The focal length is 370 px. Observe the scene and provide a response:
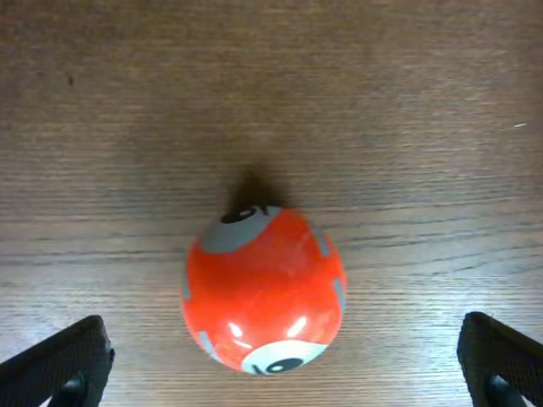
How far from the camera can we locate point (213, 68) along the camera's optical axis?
0.15 meters

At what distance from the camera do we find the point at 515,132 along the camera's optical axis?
152 millimetres

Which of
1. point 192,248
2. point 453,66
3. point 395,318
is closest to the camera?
point 192,248

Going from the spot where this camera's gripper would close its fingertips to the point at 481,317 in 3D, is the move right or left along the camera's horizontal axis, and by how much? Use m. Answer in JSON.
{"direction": "right", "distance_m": 0.047}

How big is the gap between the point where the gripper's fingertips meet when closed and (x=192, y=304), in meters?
0.04

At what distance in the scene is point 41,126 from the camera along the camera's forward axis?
0.15 metres

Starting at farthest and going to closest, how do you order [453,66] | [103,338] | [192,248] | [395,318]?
[395,318]
[453,66]
[192,248]
[103,338]

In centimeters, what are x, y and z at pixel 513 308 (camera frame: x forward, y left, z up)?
(17.5, -12.0, -5.2)

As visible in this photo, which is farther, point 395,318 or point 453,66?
point 395,318

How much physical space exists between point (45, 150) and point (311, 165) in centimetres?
11.0

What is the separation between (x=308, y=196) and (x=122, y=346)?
115 millimetres

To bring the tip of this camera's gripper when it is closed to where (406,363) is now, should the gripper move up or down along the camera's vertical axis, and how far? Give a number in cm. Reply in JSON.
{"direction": "down", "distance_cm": 4.8}

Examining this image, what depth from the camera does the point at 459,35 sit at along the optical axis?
14.2 centimetres

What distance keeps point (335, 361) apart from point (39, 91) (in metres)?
0.18

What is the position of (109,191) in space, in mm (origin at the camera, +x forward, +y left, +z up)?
(159, 69, 5)

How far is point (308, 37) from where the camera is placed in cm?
14.3

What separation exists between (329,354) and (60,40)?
0.18m

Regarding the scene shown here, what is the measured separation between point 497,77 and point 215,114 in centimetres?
11.7

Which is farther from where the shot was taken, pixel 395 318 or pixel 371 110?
pixel 395 318

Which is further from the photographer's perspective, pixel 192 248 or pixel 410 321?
pixel 410 321

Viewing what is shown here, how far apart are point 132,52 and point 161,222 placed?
0.07 meters

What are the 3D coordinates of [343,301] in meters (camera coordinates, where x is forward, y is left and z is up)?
(0.128, -0.025, -0.035)

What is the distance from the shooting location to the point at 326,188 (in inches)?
6.24

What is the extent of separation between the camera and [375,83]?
14.7 centimetres

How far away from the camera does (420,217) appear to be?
0.16 meters

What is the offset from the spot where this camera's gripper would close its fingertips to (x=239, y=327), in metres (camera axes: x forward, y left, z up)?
(0.015, 0.013, -0.003)

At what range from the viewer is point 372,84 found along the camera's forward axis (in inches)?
5.80
